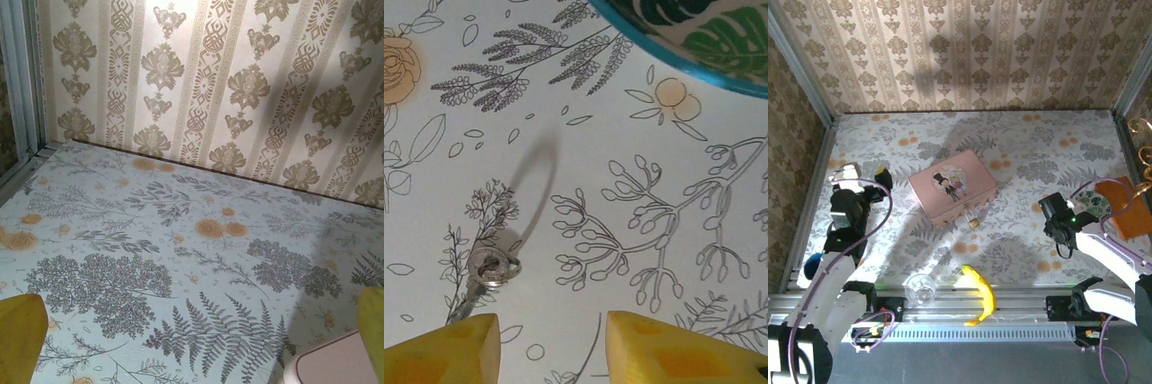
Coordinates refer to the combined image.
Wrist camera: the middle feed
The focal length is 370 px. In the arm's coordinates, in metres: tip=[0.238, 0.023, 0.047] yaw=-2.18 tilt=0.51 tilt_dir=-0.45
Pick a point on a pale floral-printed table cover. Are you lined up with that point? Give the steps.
Pale floral-printed table cover: at (384, 200)
Where the gripper would land: (561, 299)
Error right in the image ≈ -0.063 m
Error up in the image ≈ 0.035 m
Image right, in the arm's axes = (cos(yaw), sin(yaw)) = (cos(-2.18), sin(-2.18)) = (-0.572, -0.820)
Image up, in the arm's axes = (-sin(yaw), cos(yaw)) = (0.820, -0.572)
Move = error right * image right + error up * image up = -0.063 * (-0.572, -0.820) + 0.035 * (0.820, -0.572) = (0.065, 0.032) m
Target = tip + move = (0.238, 0.023) + (0.065, 0.032) = (0.303, 0.055) m
Length of the move = sqrt(0.065^2 + 0.032^2) = 0.072 m
Lined up (within 0.02 m)? 0.072 >= 0.02, so no
